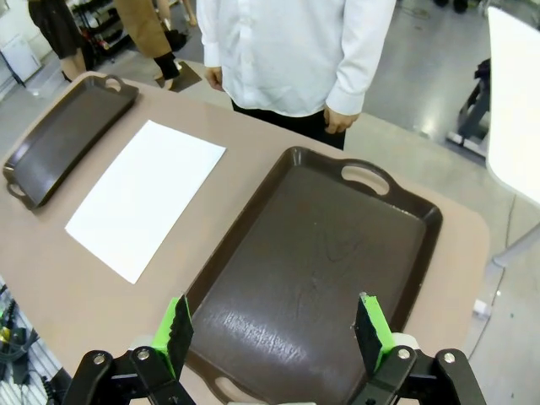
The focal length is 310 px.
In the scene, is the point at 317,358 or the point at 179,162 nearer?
the point at 317,358

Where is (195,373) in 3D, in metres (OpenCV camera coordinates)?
(-0.102, 0.217, 0.359)

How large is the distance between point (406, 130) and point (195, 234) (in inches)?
65.35

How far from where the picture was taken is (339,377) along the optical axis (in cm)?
35.8

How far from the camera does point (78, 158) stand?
585 millimetres

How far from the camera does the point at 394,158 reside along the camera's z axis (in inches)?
64.65

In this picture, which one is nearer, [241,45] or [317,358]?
[317,358]

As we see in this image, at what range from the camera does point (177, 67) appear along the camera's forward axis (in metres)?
2.12

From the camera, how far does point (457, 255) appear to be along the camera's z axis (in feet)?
1.42

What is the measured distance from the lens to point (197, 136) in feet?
1.94

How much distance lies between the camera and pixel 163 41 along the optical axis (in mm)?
1749

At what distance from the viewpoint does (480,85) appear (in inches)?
56.24

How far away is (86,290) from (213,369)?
268 mm

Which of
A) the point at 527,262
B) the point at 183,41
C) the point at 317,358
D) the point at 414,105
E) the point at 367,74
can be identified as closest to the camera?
the point at 317,358

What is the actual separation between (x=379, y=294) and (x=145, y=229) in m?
0.39

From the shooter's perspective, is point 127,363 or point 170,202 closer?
point 127,363

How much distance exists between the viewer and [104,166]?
1.907 ft

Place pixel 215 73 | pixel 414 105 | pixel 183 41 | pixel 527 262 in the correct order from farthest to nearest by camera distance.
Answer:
pixel 183 41 → pixel 414 105 → pixel 527 262 → pixel 215 73

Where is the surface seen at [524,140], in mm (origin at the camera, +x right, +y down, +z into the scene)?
(618, -171, 548)

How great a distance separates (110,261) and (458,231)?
1.971 feet

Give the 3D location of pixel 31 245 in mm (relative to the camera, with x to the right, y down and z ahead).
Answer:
(-514, 76, 506)

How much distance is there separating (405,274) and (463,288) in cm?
10.9

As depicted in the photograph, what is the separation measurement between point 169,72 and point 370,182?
1945mm
